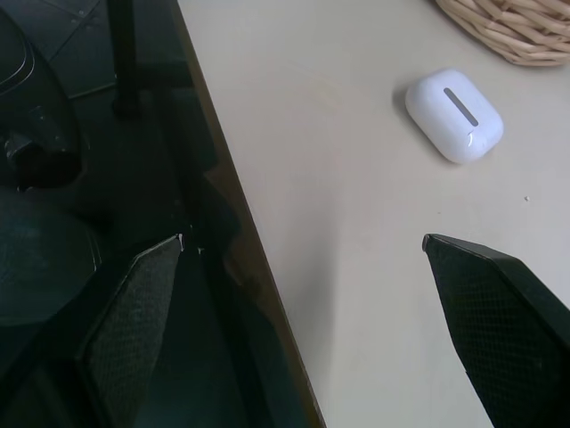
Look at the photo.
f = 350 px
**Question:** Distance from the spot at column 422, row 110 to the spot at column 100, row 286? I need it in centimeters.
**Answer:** 18.7 centimeters.

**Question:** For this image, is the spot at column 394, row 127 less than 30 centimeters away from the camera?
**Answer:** Yes.

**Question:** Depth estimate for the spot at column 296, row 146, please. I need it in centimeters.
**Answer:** 18.0 centimeters.

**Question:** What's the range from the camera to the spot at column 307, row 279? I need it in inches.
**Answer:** 6.0 inches.

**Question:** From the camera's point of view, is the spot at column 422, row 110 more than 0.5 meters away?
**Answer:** No.

